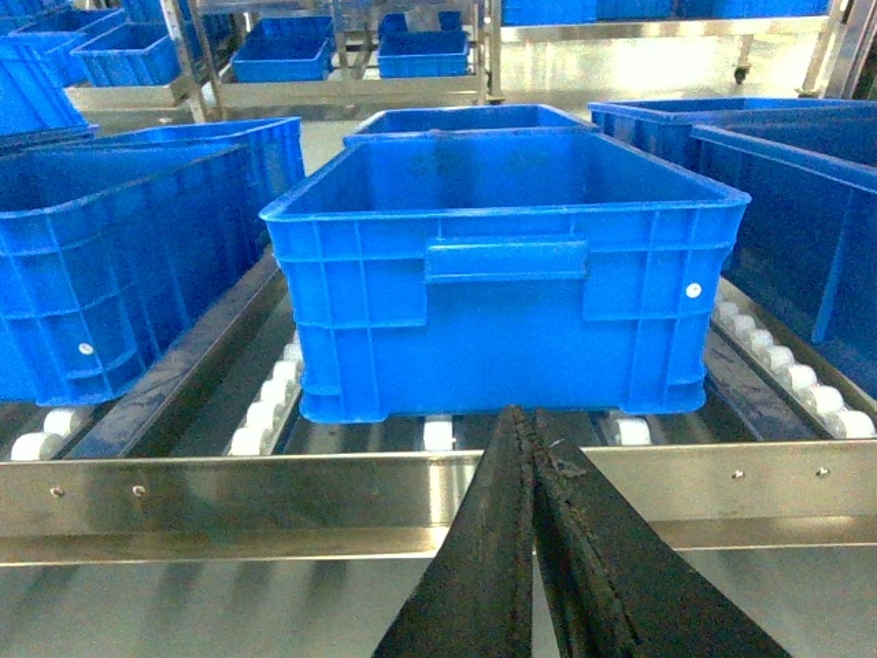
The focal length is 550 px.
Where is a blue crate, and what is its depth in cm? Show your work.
Location: (491, 270)
Endpoints: (289, 281), (720, 268)
Apparent size = sqrt((720 - 289)**2 + (281 - 268)**2) = 431 px
Actual size ~ 29.9 cm
Distance from the camera = focal length * actual size / apparent size = 550 * 29.9 / 431 = 38.2 cm
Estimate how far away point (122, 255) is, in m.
0.479
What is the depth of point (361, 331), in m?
0.395
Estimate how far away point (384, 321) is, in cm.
39.0
